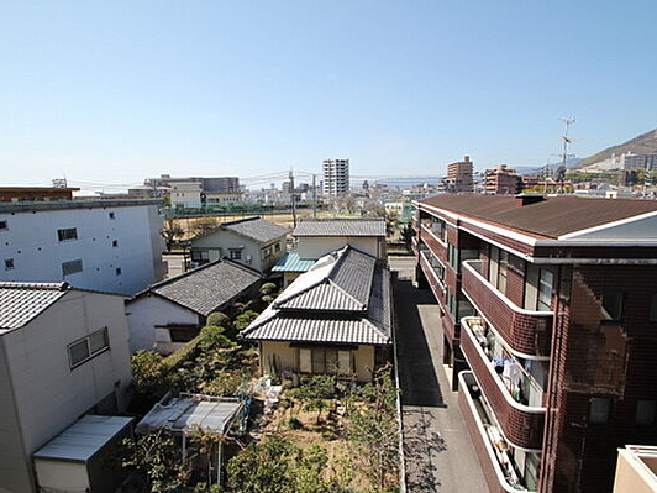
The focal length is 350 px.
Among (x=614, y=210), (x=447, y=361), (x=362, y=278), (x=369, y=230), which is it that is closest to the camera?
(x=614, y=210)

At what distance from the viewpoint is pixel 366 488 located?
931 cm

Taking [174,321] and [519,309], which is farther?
[174,321]

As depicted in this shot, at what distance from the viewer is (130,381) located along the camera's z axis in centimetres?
1312

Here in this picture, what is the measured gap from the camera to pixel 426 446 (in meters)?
11.3

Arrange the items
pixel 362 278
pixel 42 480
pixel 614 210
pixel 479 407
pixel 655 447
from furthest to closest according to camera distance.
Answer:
pixel 362 278 → pixel 479 407 → pixel 42 480 → pixel 614 210 → pixel 655 447

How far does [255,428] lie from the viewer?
11.9 m

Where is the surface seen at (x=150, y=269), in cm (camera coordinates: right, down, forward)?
(-1492, 198, 3048)

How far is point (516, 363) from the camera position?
9.13m

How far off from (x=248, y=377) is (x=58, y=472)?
640 centimetres

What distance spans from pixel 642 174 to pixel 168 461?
6809 centimetres

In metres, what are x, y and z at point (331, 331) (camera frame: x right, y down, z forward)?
(0.14, 3.34, 13.89)

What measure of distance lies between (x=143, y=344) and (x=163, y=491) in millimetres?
9979

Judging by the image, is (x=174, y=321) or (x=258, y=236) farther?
(x=258, y=236)

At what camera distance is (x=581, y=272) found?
259 inches

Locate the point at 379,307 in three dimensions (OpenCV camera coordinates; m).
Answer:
(2.46, 2.89, 16.81)

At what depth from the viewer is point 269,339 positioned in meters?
13.8

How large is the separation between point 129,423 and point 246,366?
5694mm

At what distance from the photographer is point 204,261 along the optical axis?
28.1m

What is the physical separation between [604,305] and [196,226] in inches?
1969

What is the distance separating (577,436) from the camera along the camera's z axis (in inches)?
283

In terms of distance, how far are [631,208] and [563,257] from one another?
9.68 ft

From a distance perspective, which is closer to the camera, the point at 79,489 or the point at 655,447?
the point at 655,447
